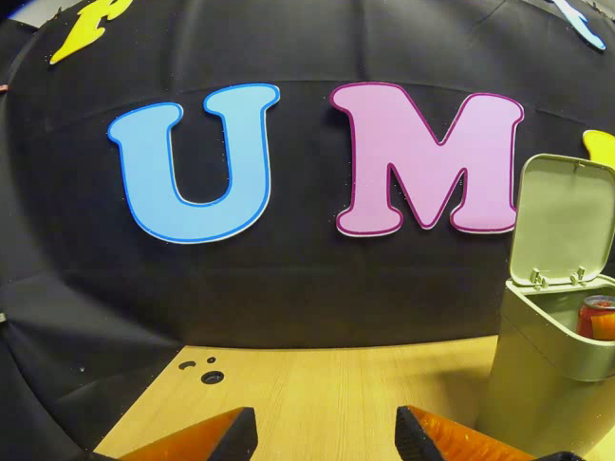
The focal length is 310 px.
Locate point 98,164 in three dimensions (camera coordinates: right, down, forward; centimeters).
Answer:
(-41.5, -16.9, 49.2)

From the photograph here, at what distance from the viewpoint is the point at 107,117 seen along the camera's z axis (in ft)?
1.531

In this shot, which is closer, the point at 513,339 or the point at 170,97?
the point at 513,339

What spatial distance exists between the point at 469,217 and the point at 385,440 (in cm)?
45.1

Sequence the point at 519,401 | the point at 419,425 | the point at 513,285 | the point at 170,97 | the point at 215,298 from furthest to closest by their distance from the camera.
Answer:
the point at 215,298, the point at 170,97, the point at 513,285, the point at 519,401, the point at 419,425

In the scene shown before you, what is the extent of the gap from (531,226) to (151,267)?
2.139 ft

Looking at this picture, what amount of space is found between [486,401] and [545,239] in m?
0.281

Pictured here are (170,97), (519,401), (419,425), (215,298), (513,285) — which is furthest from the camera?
(215,298)

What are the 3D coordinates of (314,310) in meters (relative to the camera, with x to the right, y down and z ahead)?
(0.013, 0.178, 0.575)

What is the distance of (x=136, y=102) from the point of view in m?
0.461

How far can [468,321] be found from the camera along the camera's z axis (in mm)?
562

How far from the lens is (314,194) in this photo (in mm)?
506

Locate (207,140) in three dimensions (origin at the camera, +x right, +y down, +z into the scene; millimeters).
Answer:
(-170, -179, 483)

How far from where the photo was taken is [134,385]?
0.588 meters

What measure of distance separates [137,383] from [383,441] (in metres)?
0.618

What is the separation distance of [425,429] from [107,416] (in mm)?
773

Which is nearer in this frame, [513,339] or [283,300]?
[513,339]

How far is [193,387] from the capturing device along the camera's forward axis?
0.518 metres

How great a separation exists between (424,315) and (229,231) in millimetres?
428

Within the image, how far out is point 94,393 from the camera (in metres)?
0.539

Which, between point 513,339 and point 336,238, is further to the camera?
point 336,238

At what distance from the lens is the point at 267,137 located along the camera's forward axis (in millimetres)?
482

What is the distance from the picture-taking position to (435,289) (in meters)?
0.546
